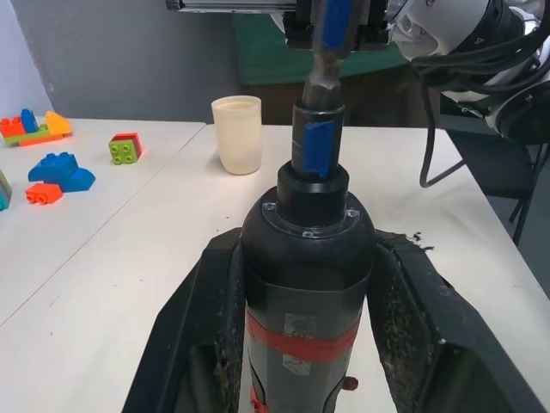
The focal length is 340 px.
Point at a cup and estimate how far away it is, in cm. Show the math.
Pixel: (237, 114)
Edge pixels: (236, 95), (237, 174)
Apparent span = sqrt((237 - 236)^2 + (174 - 95)^2) = 79 px
True span ≈ 10.0 cm
Depth = focal length * true span / apparent span = 340 * 10.0 / 79 = 43.0 cm
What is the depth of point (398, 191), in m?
0.387
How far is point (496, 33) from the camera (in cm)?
22.0
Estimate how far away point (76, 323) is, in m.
0.252
